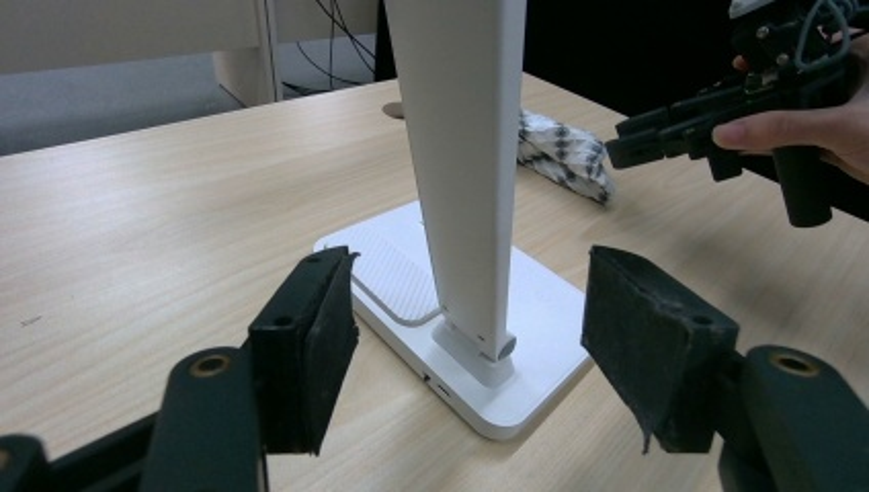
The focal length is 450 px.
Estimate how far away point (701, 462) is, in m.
0.226
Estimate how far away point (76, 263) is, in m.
0.279
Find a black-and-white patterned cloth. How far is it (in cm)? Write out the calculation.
Position in the image: (562, 150)
Endpoints: (554, 178), (578, 129)
Span in the image = sqrt((578 - 554)**2 + (178 - 129)**2) = 55 px
Real span ~ 5.0 cm
Distance from the camera = focal length * real span / span in the image = 450 * 5.0 / 55 = 40.9 cm
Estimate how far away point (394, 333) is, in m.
0.246
